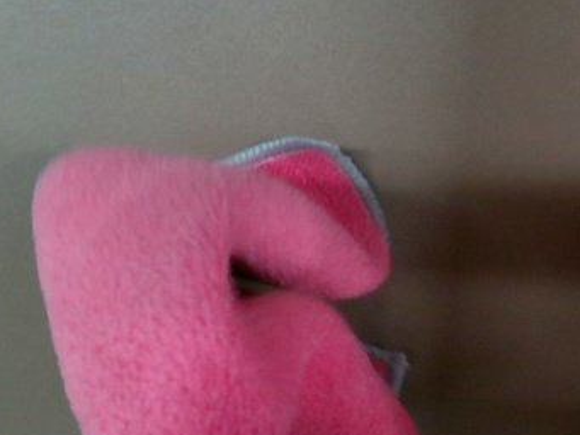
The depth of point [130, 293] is 126 mm.
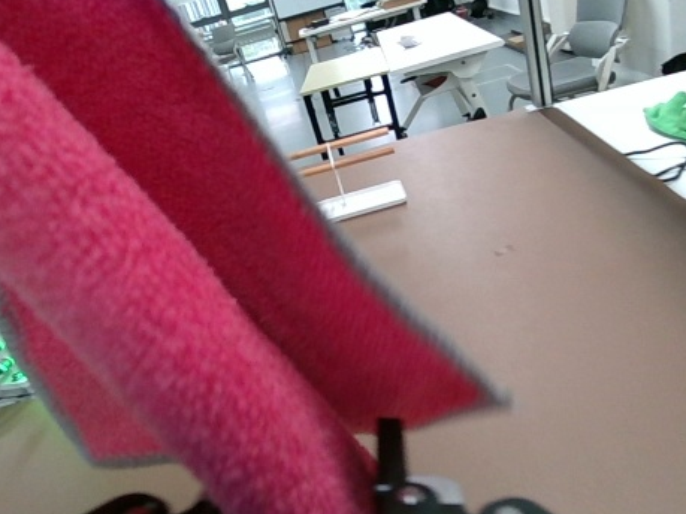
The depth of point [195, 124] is 133 mm.
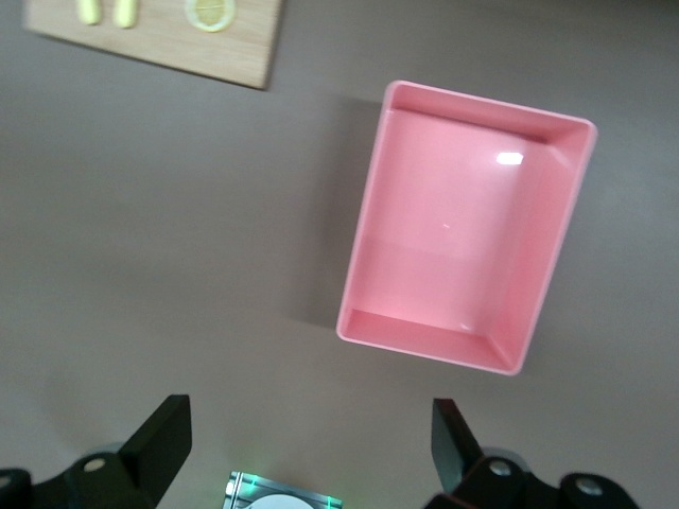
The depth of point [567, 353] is 621 mm.
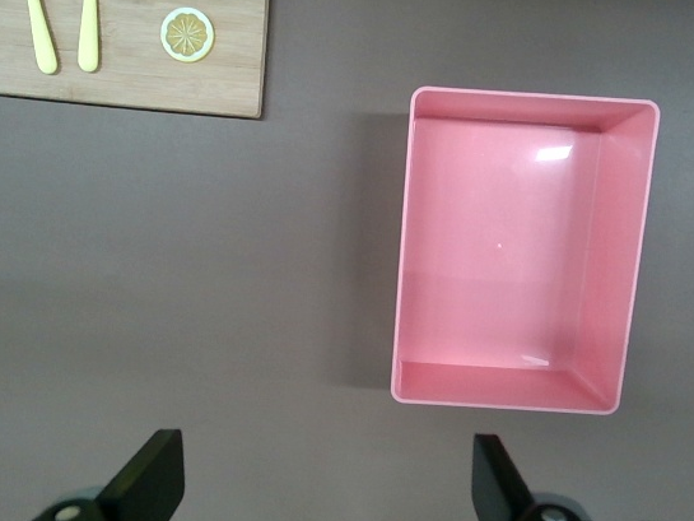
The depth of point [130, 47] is 576 mm.
